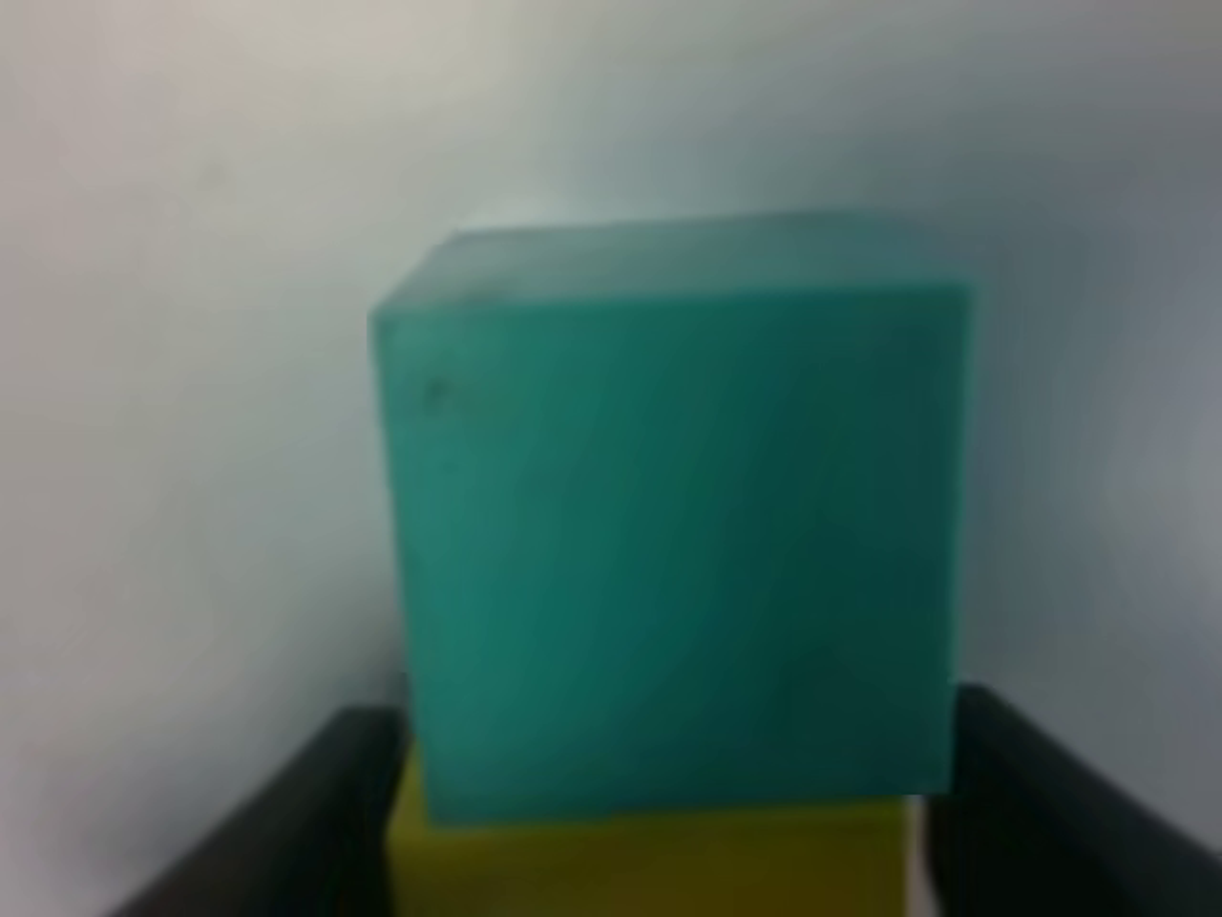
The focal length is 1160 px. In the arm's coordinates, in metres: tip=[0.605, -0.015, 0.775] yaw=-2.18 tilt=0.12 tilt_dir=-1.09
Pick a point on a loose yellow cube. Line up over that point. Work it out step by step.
Loose yellow cube: pixel (648, 872)
Where the gripper would land: (639, 749)
Error right in the image ≈ -0.001 m
Error up in the image ≈ 0.002 m
Image right, in the arm's axes = (cos(yaw), sin(yaw)) = (cos(-2.18), sin(-2.18)) = (-0.572, -0.820)
Image up, in the arm's axes = (-sin(yaw), cos(yaw)) = (0.820, -0.572)
Move = error right * image right + error up * image up = -0.001 * (-0.572, -0.820) + 0.002 * (0.820, -0.572) = (0.002, 0.000) m
New position = tip + move = (0.605, -0.015) + (0.002, 0.000) = (0.607, -0.015) m
Length of the move = sqrt(0.002^2 + 0.000^2) = 0.002 m
Lined up to begin with (within 0.02 m)? 0.002 < 0.02, so yes
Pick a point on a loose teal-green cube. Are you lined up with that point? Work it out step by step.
Loose teal-green cube: pixel (669, 553)
Where the gripper would land: (639, 749)
Error right in the image ≈ 0.000 m
Error up in the image ≈ 0.030 m
Image right, in the arm's axes = (cos(yaw), sin(yaw)) = (cos(-2.18), sin(-2.18)) = (-0.572, -0.820)
Image up, in the arm's axes = (-sin(yaw), cos(yaw)) = (0.820, -0.572)
Move = error right * image right + error up * image up = 0.000 * (-0.572, -0.820) + 0.030 * (0.820, -0.572) = (0.025, -0.017) m
New position = tip + move = (0.605, -0.015) + (0.025, -0.017) = (0.630, -0.032) m
Length of the move = sqrt(0.025^2 + (-0.017)^2) = 0.030 m
Lined up (within 0.02 m)? 0.030 >= 0.02, so no
